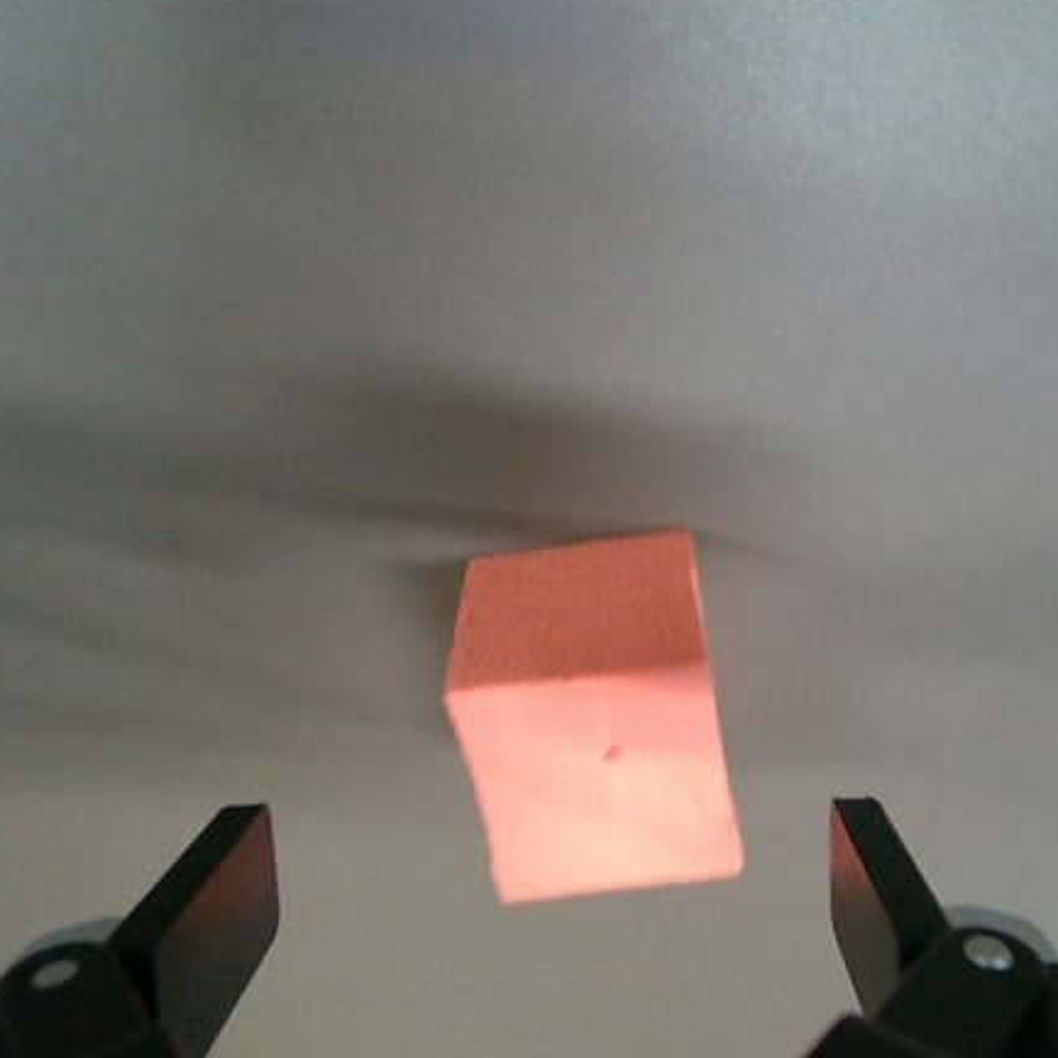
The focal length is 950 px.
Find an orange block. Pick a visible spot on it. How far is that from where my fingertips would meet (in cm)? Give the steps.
Where the fingertips would meet: pixel (554, 819), depth ≈ 16.4 cm
Orange block: pixel (580, 680), depth ≈ 20.4 cm
Ahead = object depth - fingertip depth = 20.4 - 16.4 = 4.0 cm
Right of the fingertips ≈ 0.3 cm
Down from the fingertips ≈ -1.6 cm
Distance = √(ahead² + right² + down²) = √(4.0² + 0.3² + (-1.6)²) = 4.3 cm
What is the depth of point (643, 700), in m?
0.20
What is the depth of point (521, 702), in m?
0.21
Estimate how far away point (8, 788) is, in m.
0.29
